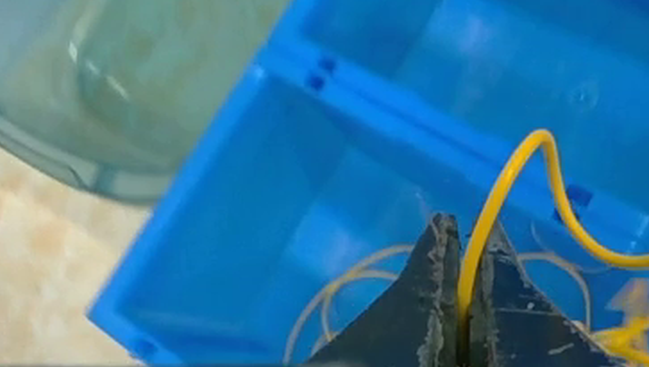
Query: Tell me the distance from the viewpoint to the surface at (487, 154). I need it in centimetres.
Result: 31.8
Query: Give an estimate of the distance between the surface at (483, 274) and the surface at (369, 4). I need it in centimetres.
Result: 32.1
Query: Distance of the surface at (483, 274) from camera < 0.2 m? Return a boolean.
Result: True
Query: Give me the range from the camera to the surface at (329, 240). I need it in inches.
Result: 18.0
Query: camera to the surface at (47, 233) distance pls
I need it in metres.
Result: 0.539
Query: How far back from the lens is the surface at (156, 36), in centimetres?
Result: 54.8
